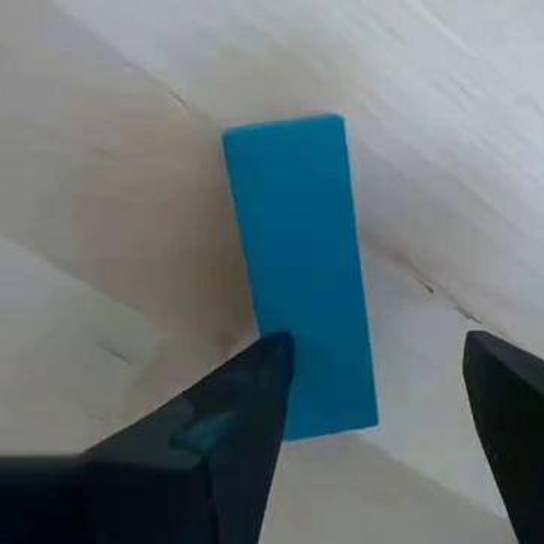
How much should the claw move across and up or down to aim at the blue block?
A) left: 0.018 m and down: 0.021 m
B) left: 0.018 m and up: 0.021 m
Answer: B)
